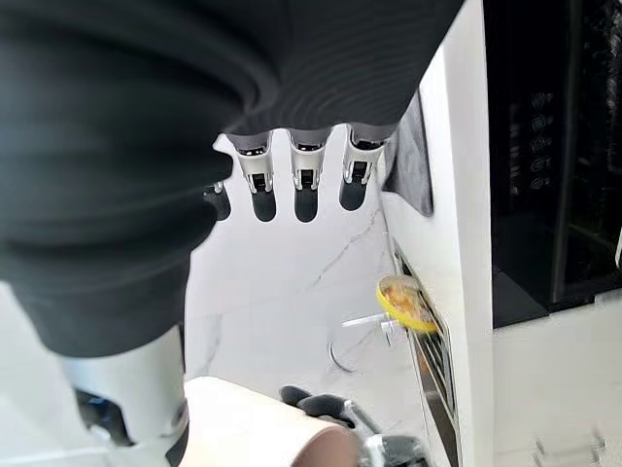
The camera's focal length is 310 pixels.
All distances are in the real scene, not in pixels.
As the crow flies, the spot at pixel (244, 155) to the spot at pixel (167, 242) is 0.097 m.
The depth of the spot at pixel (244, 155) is 0.146 m.
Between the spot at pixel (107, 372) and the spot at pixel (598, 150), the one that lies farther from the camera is the spot at pixel (598, 150).
